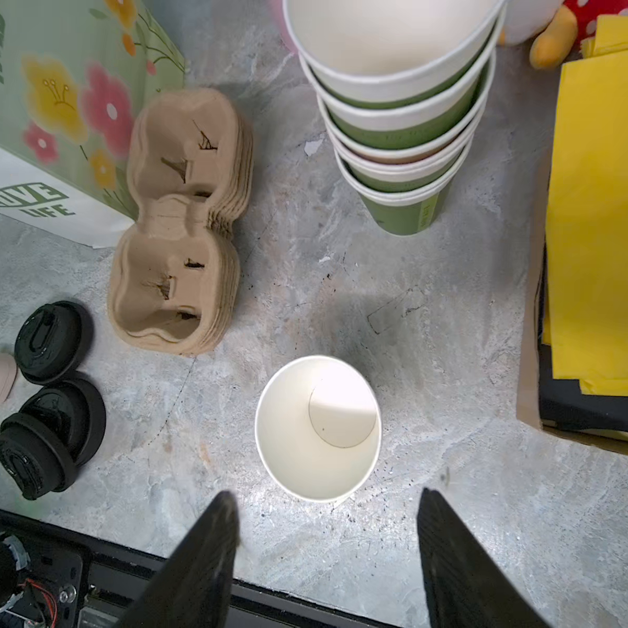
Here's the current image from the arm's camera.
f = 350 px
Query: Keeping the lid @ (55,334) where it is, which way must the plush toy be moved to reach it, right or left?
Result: left
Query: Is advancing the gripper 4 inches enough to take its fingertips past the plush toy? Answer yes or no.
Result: no
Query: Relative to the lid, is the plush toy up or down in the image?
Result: up
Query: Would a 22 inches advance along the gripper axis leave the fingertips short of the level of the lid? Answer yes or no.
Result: no
